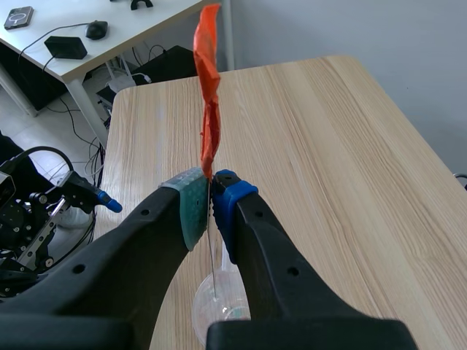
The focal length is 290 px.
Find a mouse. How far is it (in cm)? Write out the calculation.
Pixel: (96, 29)
Edge pixels: (85, 30), (106, 30)
Size in the image = 106 - 85 = 21 px
True size: about 6.3 cm
Distance from the camera = focal length * true size / size in the image = 290 * 6.3 / 21 = 87.0 cm
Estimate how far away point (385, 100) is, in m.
0.612
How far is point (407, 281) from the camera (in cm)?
37.9
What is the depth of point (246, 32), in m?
1.461
